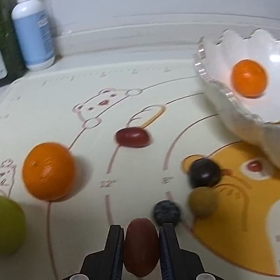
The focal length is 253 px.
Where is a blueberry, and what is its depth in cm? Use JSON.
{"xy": [166, 210], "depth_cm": 17.4}
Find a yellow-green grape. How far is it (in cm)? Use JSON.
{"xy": [201, 201], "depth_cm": 17.4}
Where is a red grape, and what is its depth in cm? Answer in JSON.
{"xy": [140, 245], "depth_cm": 11.1}
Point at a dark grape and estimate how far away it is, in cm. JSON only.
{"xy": [203, 171], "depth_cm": 19.0}
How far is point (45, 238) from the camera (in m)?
0.18
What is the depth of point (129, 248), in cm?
11.1
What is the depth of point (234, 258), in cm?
15.7
